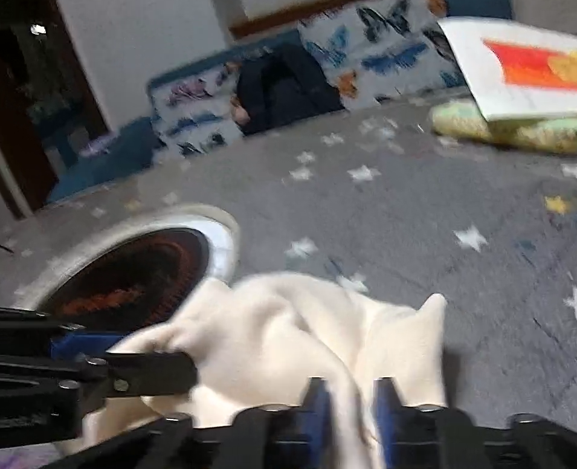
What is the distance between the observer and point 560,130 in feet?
1.05

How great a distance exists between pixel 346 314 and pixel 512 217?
16.7 cm

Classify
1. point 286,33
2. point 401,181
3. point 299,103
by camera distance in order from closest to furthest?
1. point 401,181
2. point 299,103
3. point 286,33

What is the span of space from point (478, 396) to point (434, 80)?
5.212ft

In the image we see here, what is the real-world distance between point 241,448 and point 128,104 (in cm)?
236.9

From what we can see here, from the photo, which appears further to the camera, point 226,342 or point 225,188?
point 225,188

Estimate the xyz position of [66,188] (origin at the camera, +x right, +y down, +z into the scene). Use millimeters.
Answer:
(-804, -180, 1479)

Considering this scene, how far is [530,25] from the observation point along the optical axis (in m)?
1.42

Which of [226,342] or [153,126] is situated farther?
[153,126]

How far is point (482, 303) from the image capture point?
22.6 centimetres

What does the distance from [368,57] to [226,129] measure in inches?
24.20

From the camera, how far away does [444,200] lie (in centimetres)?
32.7

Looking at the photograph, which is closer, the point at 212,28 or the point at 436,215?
the point at 436,215

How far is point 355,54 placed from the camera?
5.380 feet

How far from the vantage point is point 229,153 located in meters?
0.61

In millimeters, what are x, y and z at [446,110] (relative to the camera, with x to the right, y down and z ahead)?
(154, -127, 418)

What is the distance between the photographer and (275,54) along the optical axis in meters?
1.44

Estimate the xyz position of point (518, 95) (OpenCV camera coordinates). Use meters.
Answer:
(0.208, -0.136, 0.366)

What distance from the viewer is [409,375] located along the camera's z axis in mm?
153

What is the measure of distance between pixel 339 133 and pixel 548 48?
273 mm

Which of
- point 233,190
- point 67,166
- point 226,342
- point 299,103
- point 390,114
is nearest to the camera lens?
point 226,342

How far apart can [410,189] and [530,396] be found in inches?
8.63

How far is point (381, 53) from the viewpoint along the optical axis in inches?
63.25
